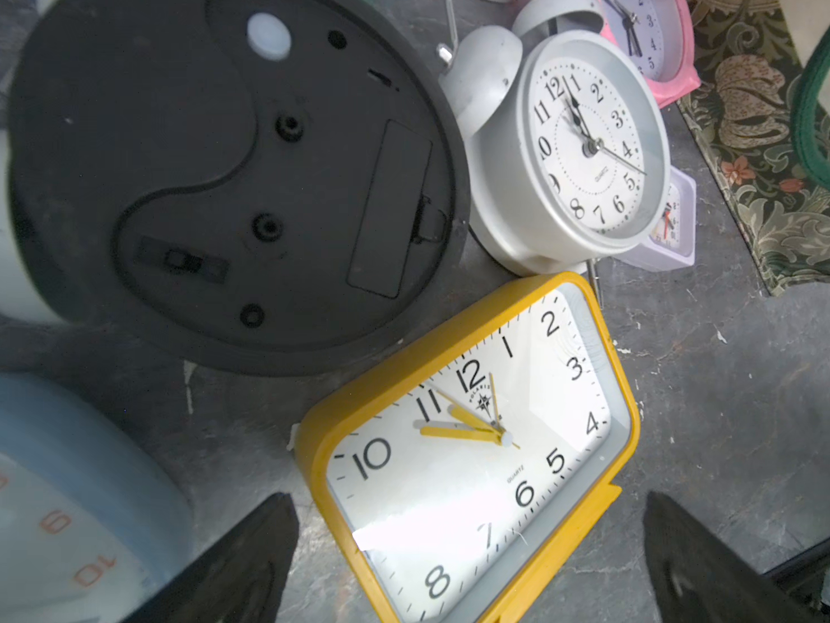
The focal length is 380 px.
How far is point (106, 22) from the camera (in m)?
0.09
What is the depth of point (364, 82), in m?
0.13
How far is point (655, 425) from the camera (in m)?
0.27
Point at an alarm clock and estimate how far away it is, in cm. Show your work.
Pixel: (464, 453)
Opposite edges: (344, 556), (627, 381)
Size in the image = √((627 - 344)² + (556 - 381)²) = 333 px
True size ≈ 14.6 cm
Depth = focal length × true size / size in the image = 380 × 14.6 / 333 = 16.7 cm
